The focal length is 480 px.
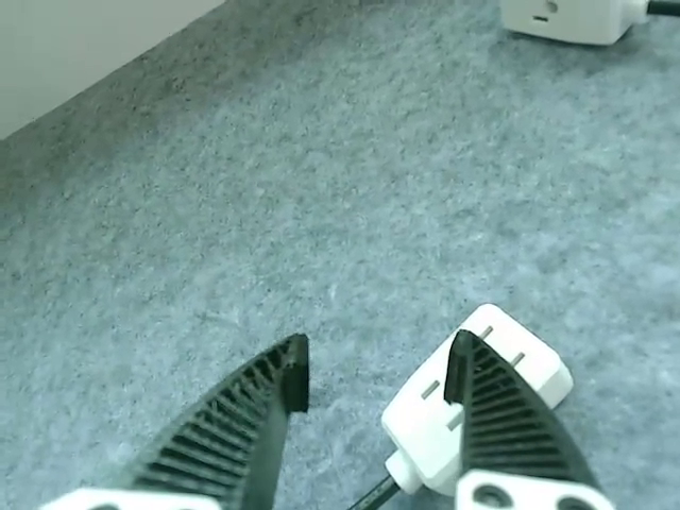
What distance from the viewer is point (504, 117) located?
19.0 centimetres

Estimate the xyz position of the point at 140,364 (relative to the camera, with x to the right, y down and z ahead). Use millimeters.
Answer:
(-105, 54, 236)

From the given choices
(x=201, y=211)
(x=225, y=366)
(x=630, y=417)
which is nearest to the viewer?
(x=630, y=417)

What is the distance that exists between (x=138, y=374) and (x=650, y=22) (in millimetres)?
264

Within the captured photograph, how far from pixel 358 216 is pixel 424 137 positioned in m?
0.044

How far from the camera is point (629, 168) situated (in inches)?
6.20

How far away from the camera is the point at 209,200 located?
264 millimetres

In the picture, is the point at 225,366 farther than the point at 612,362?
Yes

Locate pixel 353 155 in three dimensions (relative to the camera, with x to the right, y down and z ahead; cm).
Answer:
(-0.1, -4.7, 22.3)

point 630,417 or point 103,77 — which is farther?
point 103,77

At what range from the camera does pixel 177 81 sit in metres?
0.343

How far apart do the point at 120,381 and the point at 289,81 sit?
7.23 inches

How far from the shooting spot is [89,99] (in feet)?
1.343

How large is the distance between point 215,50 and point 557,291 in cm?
28.8

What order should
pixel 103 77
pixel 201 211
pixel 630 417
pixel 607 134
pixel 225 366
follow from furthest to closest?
1. pixel 103 77
2. pixel 201 211
3. pixel 225 366
4. pixel 607 134
5. pixel 630 417

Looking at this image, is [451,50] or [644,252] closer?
[644,252]

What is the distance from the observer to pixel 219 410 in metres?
0.097

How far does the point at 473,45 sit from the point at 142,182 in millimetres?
214

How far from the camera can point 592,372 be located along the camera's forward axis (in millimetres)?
139

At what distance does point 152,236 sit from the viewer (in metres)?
0.276

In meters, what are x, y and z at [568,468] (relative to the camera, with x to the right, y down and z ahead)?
(0.036, 0.036, 0.082)

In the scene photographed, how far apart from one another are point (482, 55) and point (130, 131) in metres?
0.257

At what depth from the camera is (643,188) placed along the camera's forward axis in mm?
153
